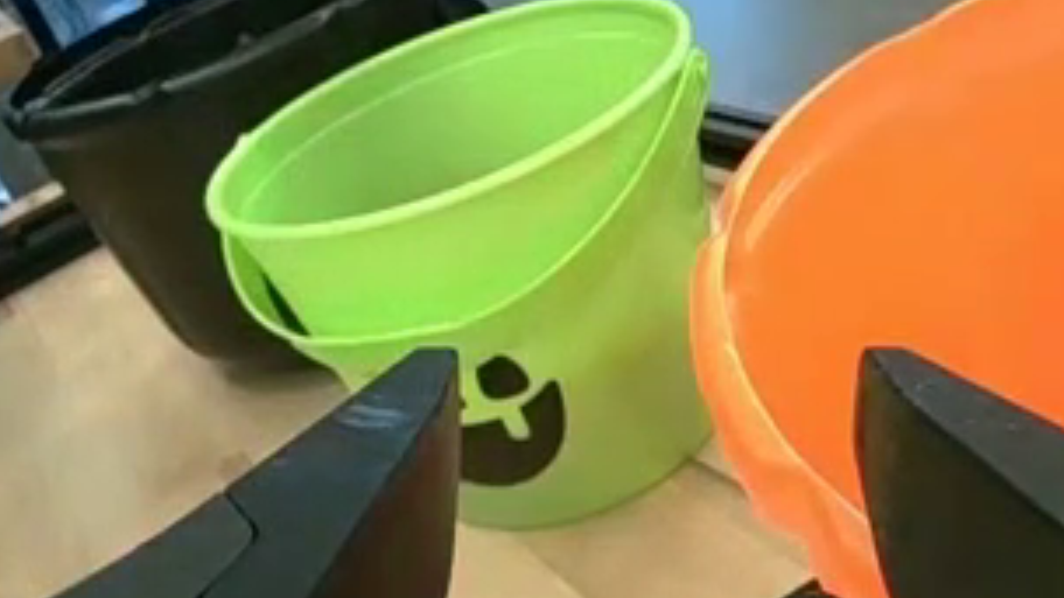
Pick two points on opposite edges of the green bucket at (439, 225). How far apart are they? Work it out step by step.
Actual size ≈ 12.2 cm
Edges: (264, 268), (686, 57)
Size in pixels = sqrt((686 - 264)^2 + (268 - 57)^2) = 472 px
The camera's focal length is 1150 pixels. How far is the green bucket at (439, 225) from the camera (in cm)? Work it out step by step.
Distance = focal length * actual size / size in pixels = 1150 * 12.2 / 472 = 29.7 cm
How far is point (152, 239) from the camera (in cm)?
41.3
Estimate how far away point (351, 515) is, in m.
0.071
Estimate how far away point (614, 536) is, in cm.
32.4
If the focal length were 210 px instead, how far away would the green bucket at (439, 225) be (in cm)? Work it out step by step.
Distance = focal length * actual size / size in pixels = 210 * 12.2 / 472 = 5.4 cm
